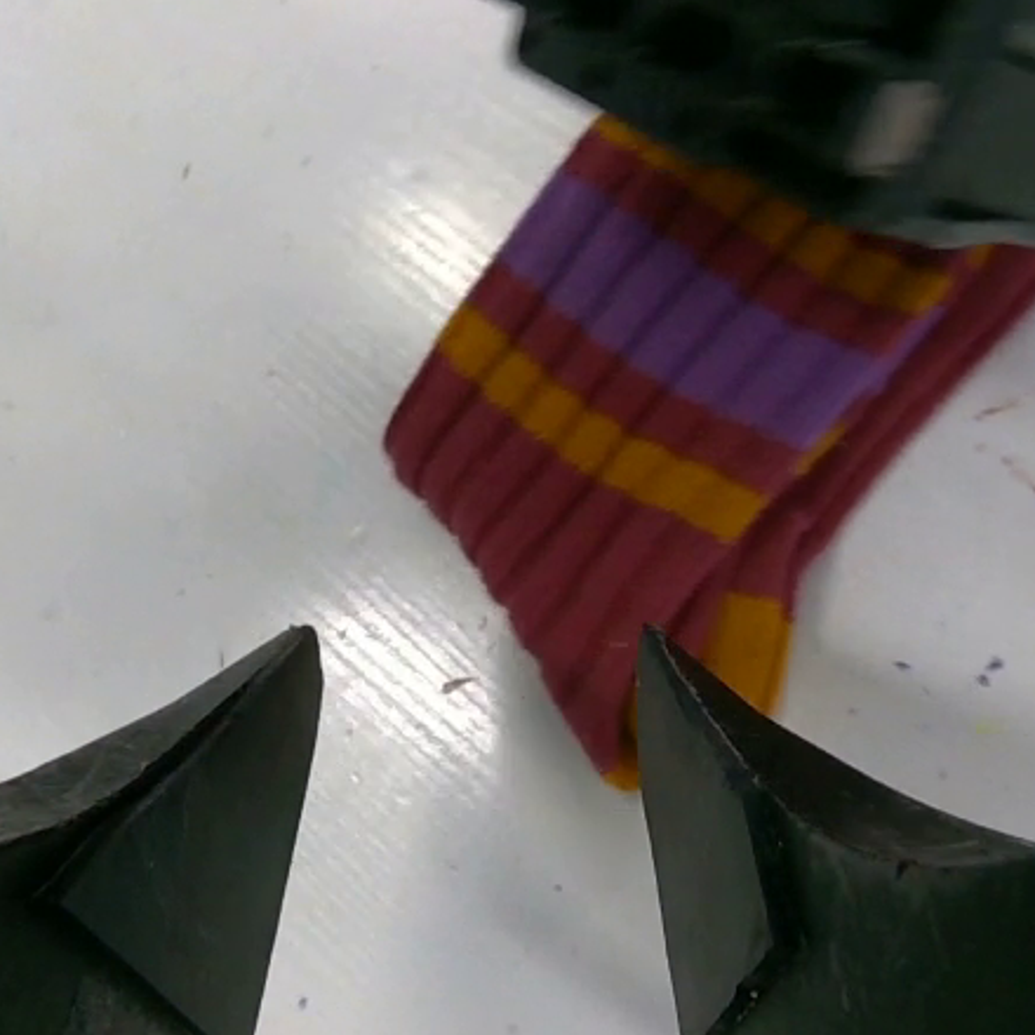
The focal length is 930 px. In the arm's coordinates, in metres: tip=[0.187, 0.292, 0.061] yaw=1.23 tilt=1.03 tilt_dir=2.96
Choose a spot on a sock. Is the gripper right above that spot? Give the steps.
Sock: at (671, 344)
Spot straight below the gripper: (526, 657)
Gap right in the image ≈ 0.031 m
Gap up in the image ≈ 0.058 m
Image right, in the arm's axes = (cos(yaw), sin(yaw)) = (cos(1.23), sin(1.23)) = (0.334, 0.942)
Image up, in the arm's axes = (-sin(yaw), cos(yaw)) = (-0.942, 0.334)
Move = gap right × image right + gap up × image up = 0.031 × (0.334, 0.942) + 0.058 × (-0.942, 0.334) = (-0.044, 0.049) m
Goal = tip + move = (0.187, 0.292) + (-0.044, 0.049) = (0.143, 0.341) m
Length of the move = √((-0.044)² + 0.049²) = 0.066 m
Lined up (within 0.02 m)? 0.066 ≥ 0.02, so no
